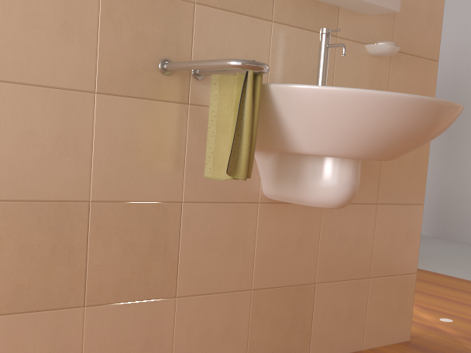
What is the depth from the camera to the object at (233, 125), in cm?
175.9
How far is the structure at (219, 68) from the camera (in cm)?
170.9
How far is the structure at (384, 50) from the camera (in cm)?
228.7
